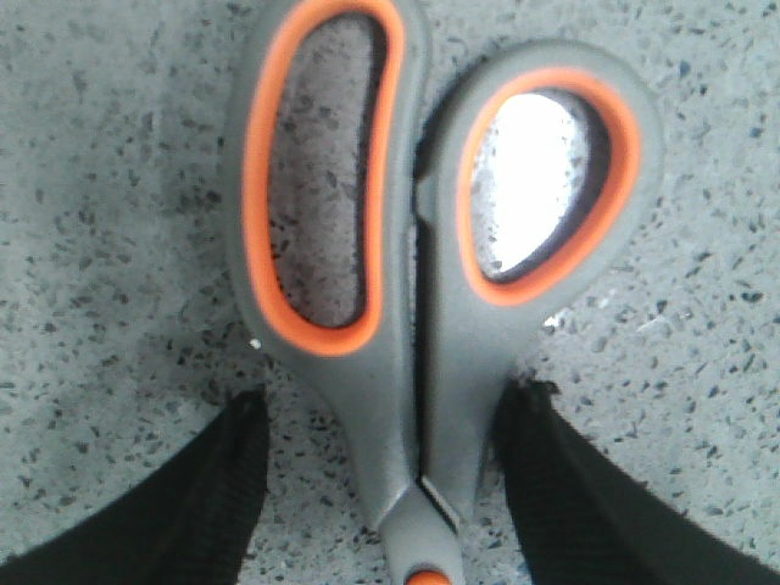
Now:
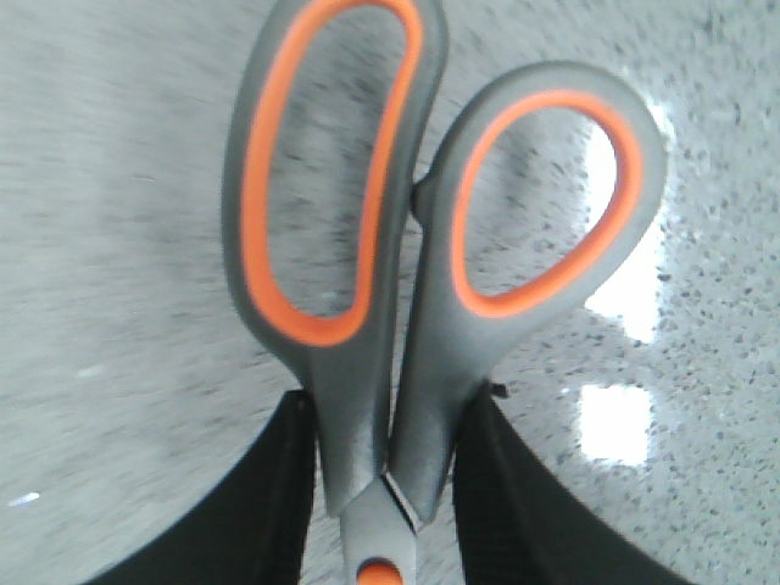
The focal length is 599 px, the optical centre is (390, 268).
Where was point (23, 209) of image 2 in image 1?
out of view
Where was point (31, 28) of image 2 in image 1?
out of view
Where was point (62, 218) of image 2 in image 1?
out of view
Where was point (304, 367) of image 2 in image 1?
moved
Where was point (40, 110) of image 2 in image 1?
out of view
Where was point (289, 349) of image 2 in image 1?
moved
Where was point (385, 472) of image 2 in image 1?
moved
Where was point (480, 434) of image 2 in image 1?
on the gripper
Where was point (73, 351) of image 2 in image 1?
out of view
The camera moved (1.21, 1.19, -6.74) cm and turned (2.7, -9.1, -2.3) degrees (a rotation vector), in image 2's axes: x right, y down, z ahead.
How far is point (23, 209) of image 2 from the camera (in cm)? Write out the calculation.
Match in image 1: out of view, so can't triangulate
Depth by eye ≈ 20.5 cm
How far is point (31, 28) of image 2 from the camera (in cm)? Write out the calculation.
Match in image 1: out of view, so can't triangulate
Depth by eye ≈ 19.6 cm
